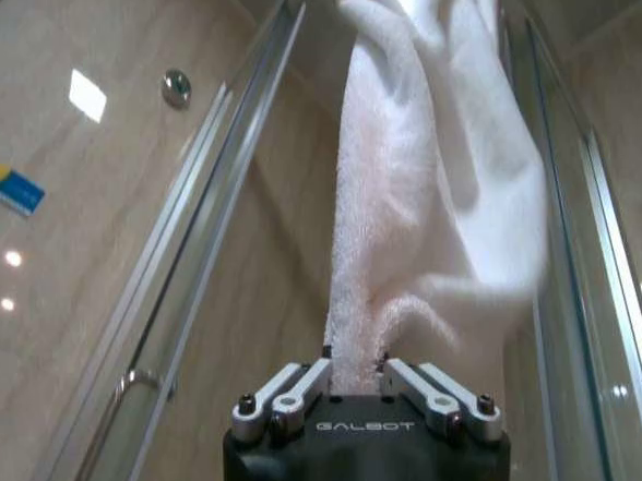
range to the point at (x=169, y=239) (m) = 0.97
point-to-point distance the point at (x=169, y=239)–the point at (x=591, y=182) (m) = 1.17
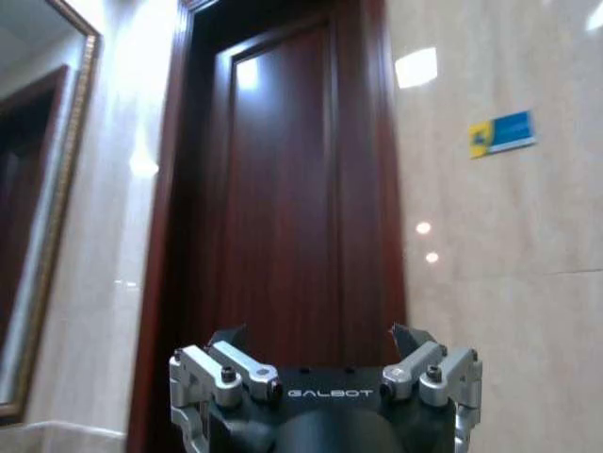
range to the point at (x=518, y=402) (m) = 0.55
point-to-point distance the point at (x=130, y=152)–the point at (x=518, y=402) (m) = 1.31
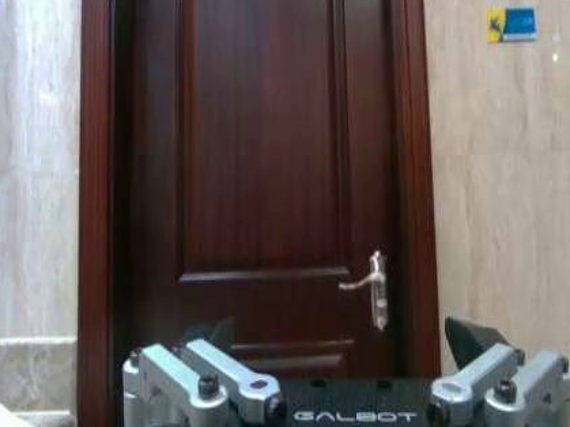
range to the point at (x=419, y=176) (m) = 0.99
point-to-point distance the point at (x=363, y=214)–the point at (x=484, y=127) (m) = 0.33
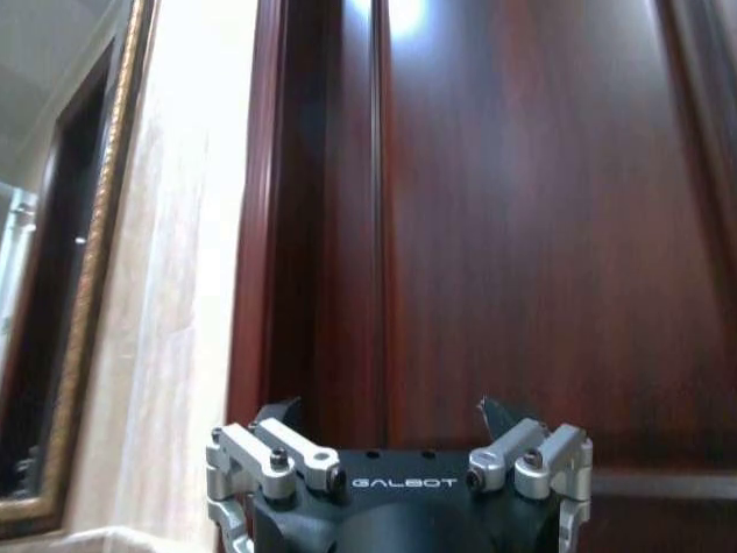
range to the point at (x=402, y=85) (m) = 0.65
point-to-point distance the point at (x=722, y=351)–the point at (x=30, y=403) (m) = 1.90
